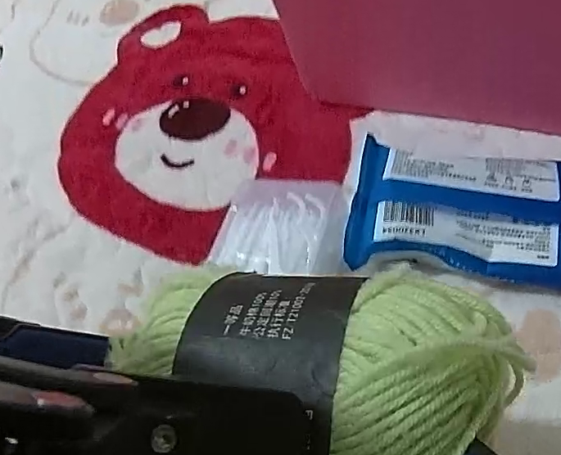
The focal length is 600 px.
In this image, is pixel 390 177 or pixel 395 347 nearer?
pixel 395 347

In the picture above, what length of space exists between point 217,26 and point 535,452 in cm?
37.3

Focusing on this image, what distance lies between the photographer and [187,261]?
0.329 m

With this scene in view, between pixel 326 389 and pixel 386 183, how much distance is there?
0.631 ft

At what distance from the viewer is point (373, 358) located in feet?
0.385

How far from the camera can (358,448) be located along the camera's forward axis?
11.3cm

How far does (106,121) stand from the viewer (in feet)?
1.394

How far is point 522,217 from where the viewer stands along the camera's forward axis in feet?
0.906

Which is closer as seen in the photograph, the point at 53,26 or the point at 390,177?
the point at 390,177

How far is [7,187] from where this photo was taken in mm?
414

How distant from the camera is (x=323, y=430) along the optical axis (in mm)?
115

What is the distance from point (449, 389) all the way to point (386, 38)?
0.240 metres

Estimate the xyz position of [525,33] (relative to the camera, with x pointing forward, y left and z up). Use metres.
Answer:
(0.270, -0.117, 0.097)

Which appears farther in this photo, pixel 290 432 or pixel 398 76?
pixel 398 76

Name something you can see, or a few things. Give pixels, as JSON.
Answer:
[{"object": "black paper band", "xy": [265, 344]}]

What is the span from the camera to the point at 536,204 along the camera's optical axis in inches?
10.96

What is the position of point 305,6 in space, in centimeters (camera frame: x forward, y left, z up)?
(31.4, -1.2, 11.9)

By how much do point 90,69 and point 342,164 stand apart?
0.248 metres
